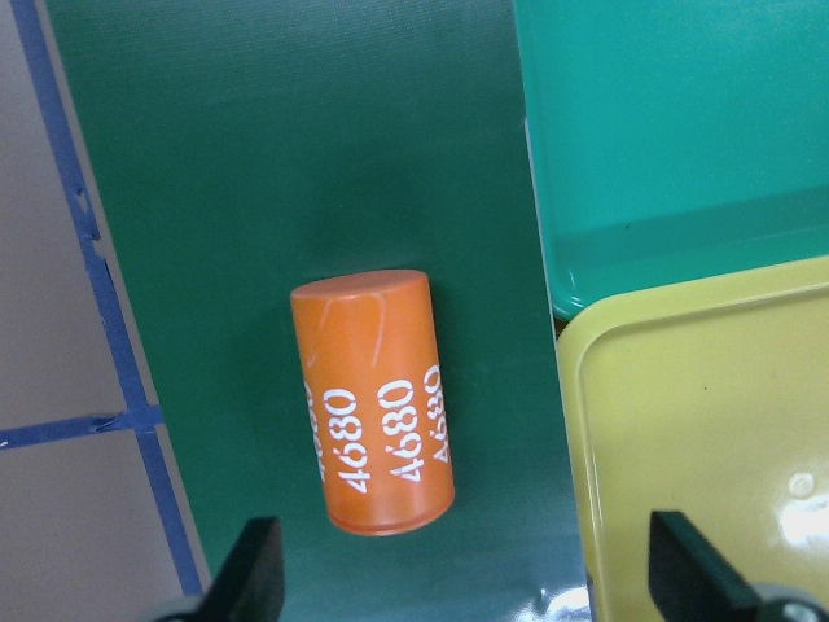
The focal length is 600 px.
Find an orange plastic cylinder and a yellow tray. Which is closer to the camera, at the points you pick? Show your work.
Orange plastic cylinder: pixel (364, 324), depth ≈ 17.8 cm
Yellow tray: pixel (694, 381), depth ≈ 30.8 cm
Comparison: 17.8 < 30.8
Closer: orange plastic cylinder
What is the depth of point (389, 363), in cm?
18.3
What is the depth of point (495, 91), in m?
0.21
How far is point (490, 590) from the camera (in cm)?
24.8
